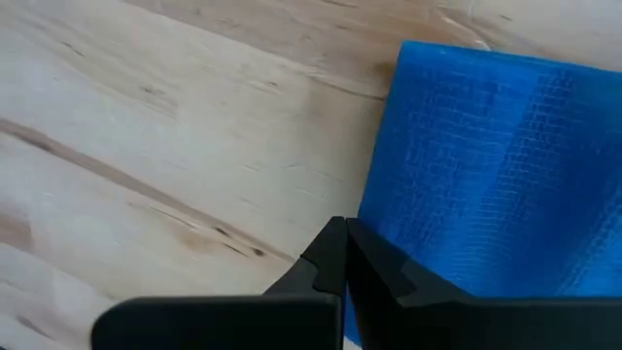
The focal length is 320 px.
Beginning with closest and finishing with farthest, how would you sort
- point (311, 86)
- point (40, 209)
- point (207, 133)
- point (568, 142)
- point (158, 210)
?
1. point (568, 142)
2. point (311, 86)
3. point (207, 133)
4. point (158, 210)
5. point (40, 209)

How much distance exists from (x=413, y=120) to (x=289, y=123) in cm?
4.9

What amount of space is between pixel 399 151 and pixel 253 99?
2.39 inches

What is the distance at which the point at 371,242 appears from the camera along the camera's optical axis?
84 mm

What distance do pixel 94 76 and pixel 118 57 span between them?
0.018 m

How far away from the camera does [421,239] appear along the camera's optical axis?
0.371 ft

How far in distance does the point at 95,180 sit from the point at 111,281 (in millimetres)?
73

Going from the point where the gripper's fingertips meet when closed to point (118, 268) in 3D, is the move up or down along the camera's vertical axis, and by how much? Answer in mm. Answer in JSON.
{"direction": "down", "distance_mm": 38}

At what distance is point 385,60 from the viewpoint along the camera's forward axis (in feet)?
0.349

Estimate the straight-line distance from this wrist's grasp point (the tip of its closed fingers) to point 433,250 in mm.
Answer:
34

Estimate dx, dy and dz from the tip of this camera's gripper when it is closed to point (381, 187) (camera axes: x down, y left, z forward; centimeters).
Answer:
(-1.5, -1.2, 0.1)

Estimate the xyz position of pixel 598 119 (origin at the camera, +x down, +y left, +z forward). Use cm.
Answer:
(-1.7, -8.1, 9.0)

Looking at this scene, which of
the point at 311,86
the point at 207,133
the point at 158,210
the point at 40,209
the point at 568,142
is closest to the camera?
the point at 568,142

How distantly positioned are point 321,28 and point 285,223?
82mm

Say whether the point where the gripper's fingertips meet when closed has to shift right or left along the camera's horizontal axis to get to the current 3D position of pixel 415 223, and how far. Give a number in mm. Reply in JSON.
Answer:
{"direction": "right", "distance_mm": 25}

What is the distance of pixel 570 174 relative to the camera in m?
0.097

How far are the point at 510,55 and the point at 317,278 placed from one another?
85 mm

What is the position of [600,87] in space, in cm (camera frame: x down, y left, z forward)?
(-2.5, -8.0, 8.8)

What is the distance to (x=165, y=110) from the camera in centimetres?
13.8

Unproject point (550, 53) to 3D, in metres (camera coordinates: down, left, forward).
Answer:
(-0.037, -0.070, 0.093)

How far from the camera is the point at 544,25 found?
91 mm

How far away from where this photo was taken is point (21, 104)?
161 millimetres

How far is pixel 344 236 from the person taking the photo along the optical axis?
8.8 cm

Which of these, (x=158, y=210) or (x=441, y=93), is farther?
(x=158, y=210)

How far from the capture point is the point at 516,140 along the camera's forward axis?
0.097m

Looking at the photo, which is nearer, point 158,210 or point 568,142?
point 568,142

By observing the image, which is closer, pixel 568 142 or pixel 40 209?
pixel 568 142
